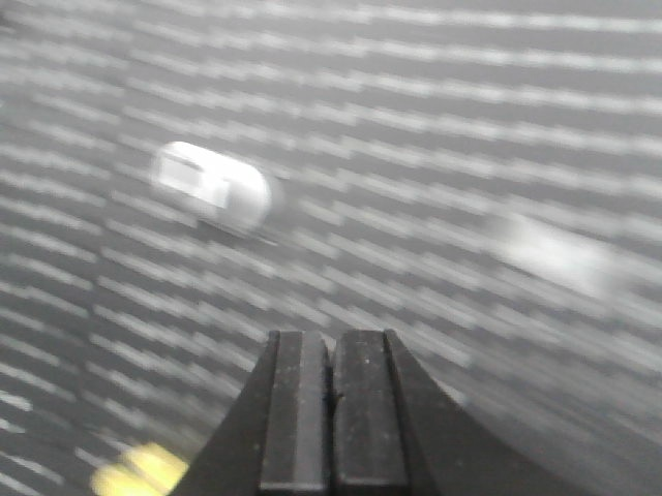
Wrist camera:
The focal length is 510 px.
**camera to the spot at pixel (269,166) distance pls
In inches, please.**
9.6 in

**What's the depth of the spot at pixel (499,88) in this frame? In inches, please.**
8.4 in

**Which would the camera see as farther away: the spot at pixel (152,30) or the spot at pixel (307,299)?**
the spot at pixel (152,30)

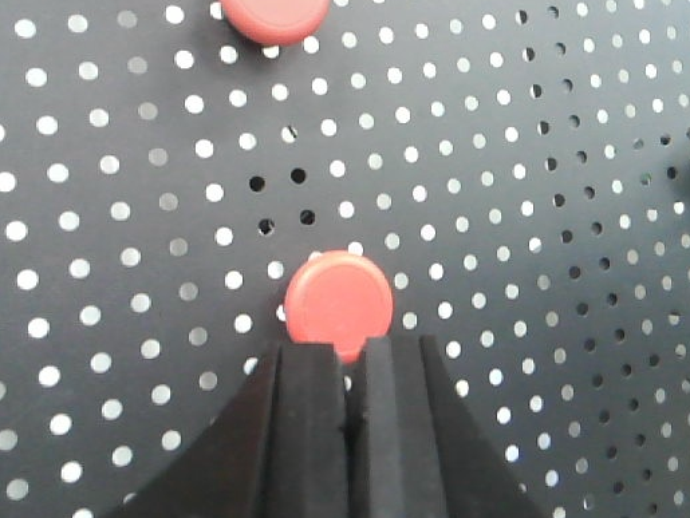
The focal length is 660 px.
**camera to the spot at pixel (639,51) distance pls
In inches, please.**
11.1 in

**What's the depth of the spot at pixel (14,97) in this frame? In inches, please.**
8.0 in

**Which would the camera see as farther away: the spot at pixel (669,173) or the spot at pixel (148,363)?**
the spot at pixel (669,173)

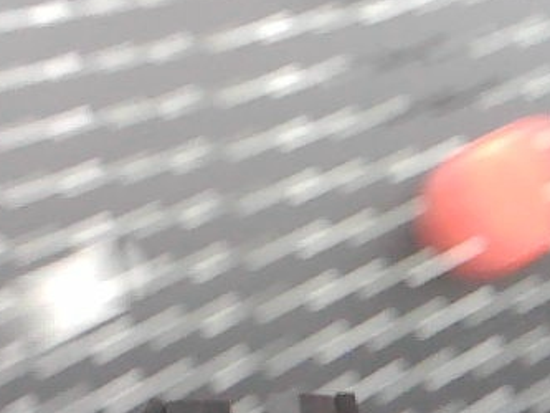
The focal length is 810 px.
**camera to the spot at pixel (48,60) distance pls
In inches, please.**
8.3 in

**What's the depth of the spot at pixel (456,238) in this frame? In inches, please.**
8.8 in

